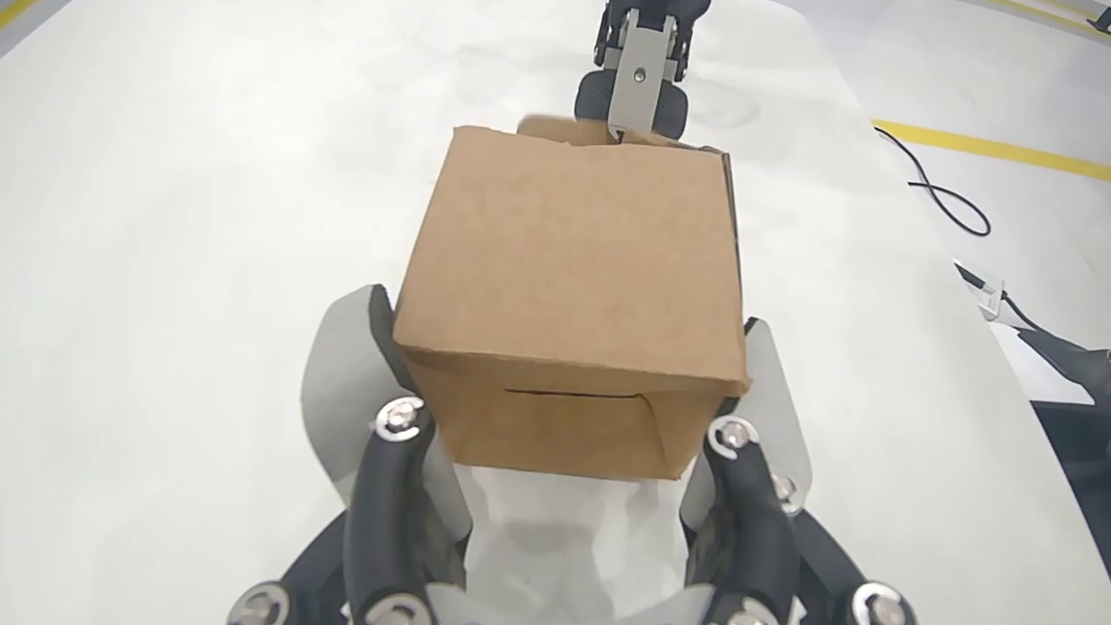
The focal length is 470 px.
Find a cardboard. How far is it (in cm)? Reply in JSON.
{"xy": [567, 327], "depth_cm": 10.4}
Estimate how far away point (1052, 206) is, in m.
1.372
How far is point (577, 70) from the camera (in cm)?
32.1
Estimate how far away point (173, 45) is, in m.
0.273
